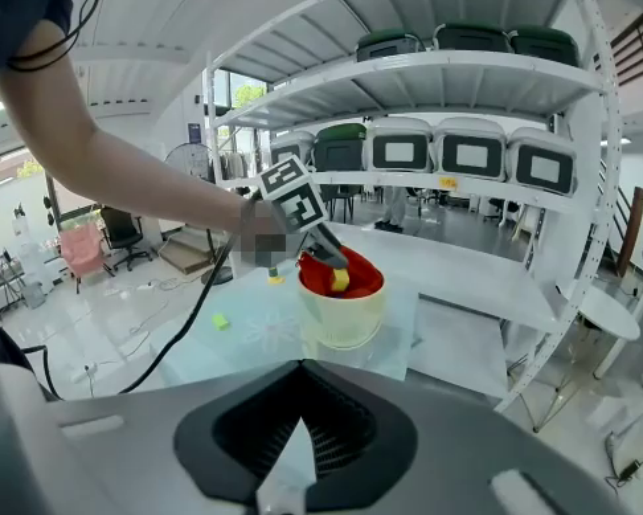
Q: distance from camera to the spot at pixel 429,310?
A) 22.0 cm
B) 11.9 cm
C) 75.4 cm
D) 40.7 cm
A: C
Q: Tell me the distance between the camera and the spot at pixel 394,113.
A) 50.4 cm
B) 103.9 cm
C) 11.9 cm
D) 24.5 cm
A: B
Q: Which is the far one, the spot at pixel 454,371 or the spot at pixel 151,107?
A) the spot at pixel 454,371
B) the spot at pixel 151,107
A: B
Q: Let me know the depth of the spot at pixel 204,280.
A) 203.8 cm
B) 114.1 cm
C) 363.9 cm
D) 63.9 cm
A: A
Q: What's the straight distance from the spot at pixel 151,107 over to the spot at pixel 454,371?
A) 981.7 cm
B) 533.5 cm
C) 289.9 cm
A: B
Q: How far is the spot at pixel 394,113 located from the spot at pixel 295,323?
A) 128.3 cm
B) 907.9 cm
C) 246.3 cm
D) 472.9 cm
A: A
